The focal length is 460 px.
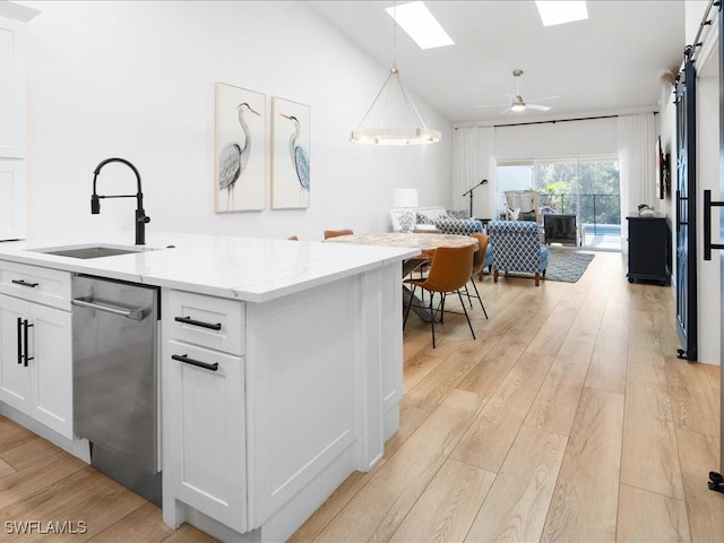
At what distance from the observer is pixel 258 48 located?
15.2 feet

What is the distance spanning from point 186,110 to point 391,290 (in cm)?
284

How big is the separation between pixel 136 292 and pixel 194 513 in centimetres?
77

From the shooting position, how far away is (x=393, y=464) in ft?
6.31

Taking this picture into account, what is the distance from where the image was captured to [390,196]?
292 inches

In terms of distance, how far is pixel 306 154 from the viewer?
5316 mm

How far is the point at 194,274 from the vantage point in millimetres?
1454

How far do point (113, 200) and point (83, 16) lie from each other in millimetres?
1229

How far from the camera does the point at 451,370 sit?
3.02m

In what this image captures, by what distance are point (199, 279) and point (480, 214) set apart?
963 centimetres

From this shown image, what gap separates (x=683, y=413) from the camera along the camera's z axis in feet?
7.71

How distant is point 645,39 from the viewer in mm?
5918

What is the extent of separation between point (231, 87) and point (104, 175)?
155cm

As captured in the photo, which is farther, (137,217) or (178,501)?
(137,217)

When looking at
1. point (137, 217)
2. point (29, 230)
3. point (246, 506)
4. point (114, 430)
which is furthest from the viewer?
point (29, 230)

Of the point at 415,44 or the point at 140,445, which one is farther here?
the point at 415,44

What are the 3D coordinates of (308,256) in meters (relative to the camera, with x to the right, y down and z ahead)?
(-0.22, -0.06, 1.89)

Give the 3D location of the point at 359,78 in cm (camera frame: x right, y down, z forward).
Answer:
(-4, -269, 641)

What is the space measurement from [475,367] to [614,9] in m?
4.84

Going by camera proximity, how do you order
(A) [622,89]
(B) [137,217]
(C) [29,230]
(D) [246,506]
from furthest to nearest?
(A) [622,89] > (C) [29,230] > (B) [137,217] > (D) [246,506]

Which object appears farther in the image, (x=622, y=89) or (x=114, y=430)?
(x=622, y=89)

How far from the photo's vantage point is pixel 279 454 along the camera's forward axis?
1.43m

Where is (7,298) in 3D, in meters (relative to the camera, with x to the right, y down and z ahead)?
(-1.57, 0.12, 2.03)
